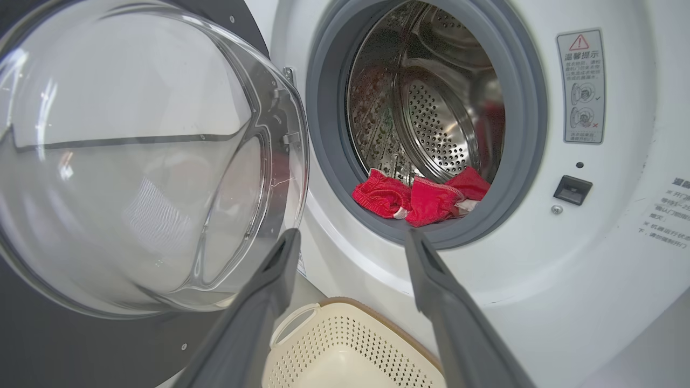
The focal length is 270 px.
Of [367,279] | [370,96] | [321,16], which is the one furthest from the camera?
[370,96]

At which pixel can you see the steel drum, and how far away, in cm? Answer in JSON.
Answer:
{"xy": [431, 118], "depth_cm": 66.7}

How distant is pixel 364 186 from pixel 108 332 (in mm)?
355

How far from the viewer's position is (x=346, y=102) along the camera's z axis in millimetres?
467

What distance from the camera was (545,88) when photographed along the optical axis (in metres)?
0.204

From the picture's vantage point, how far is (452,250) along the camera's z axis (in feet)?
1.117

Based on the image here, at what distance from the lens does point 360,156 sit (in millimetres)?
509

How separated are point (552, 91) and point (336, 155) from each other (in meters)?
0.317

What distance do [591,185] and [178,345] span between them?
41.8 cm

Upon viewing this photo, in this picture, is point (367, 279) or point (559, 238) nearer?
point (559, 238)

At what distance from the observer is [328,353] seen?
1.787 ft

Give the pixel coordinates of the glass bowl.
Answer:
(130, 161)

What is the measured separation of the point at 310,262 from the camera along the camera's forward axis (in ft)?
2.103

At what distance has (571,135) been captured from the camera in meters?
0.203

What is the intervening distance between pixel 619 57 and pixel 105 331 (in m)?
0.435

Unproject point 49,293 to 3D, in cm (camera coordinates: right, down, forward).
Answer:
(-20.4, 7.2, 17.5)

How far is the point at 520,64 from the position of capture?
0.208 metres

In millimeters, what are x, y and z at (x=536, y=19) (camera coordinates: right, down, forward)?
(147, -129, 190)

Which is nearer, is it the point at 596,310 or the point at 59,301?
the point at 59,301
